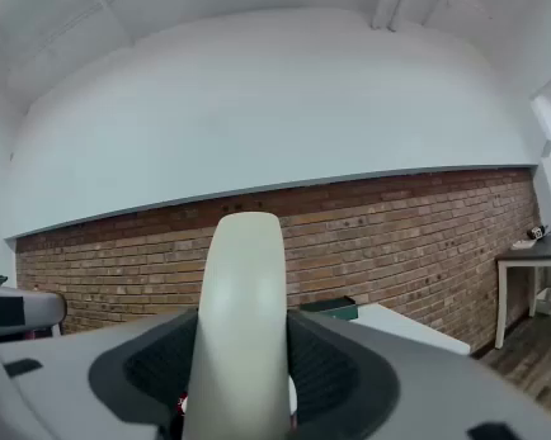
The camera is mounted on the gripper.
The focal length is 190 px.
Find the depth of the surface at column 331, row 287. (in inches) From where the picture was taken, the surface at column 331, row 287 is about 39.2 inches away.
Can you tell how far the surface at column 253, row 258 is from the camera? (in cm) The range from the camera to the surface at column 253, row 258 is 10.7 centimetres.
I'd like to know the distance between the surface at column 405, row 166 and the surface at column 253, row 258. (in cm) The real-world distance between the surface at column 405, row 166 and the surface at column 253, row 258 is approximately 119.4 centimetres.
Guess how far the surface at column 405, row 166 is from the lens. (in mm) The depth of the surface at column 405, row 166 is 984 millimetres.
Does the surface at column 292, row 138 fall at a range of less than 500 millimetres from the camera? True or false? False
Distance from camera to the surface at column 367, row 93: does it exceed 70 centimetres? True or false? True
